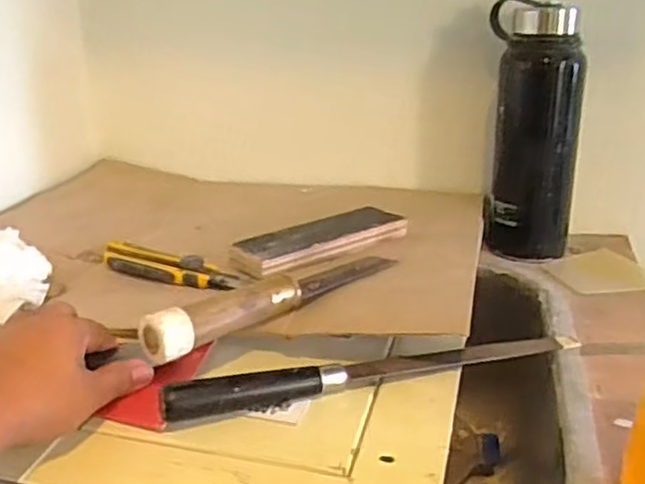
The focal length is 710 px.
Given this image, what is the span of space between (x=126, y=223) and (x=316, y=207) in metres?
0.220

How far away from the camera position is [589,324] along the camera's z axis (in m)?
0.631

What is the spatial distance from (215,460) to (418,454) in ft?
0.418

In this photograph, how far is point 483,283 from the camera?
0.753 m

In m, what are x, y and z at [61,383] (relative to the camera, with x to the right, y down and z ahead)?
(-0.156, 0.084, 0.420)

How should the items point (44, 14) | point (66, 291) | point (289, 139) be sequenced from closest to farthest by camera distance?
point (66, 291), point (44, 14), point (289, 139)

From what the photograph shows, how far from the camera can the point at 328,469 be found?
1.423 ft

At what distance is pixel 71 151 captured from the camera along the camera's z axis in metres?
0.900

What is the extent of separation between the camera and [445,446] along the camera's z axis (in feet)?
1.478

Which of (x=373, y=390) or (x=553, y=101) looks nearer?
(x=373, y=390)

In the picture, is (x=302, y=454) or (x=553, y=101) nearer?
(x=302, y=454)

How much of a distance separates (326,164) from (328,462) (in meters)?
0.659

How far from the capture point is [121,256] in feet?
2.205

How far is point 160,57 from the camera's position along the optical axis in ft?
3.246

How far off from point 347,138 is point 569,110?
38.8 cm

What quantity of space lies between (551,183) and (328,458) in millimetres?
443

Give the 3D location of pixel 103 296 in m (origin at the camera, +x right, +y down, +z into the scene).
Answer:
(-0.199, 0.049, 0.640)

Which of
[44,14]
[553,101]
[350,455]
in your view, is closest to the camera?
[350,455]

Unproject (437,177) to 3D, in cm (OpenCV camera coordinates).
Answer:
(13.9, -7.8, 85.3)

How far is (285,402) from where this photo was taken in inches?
19.15

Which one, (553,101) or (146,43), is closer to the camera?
(553,101)

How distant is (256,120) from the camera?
1.037m

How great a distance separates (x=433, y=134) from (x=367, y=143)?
216mm
